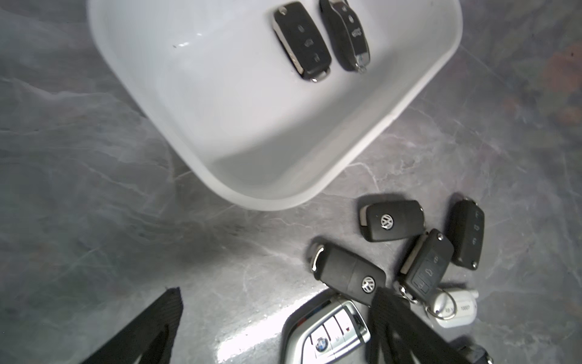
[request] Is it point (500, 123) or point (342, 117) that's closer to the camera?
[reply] point (342, 117)
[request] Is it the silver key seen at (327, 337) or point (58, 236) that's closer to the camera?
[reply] point (58, 236)
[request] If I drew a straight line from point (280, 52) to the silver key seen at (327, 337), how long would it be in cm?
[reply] approximately 24.1 cm
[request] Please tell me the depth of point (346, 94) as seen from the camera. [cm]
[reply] approximately 20.6 cm
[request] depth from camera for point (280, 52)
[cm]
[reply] approximately 19.2 cm
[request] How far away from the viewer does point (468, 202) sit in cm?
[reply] approximately 21.7 cm
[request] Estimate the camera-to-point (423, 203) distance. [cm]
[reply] approximately 22.0 cm
